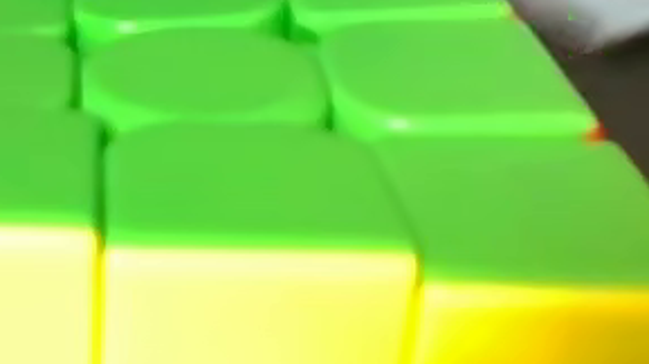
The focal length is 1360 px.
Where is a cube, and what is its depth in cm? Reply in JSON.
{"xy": [259, 279], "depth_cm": 7.4}
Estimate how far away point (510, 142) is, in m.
0.088
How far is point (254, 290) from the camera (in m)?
0.074
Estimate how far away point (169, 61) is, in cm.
9.5
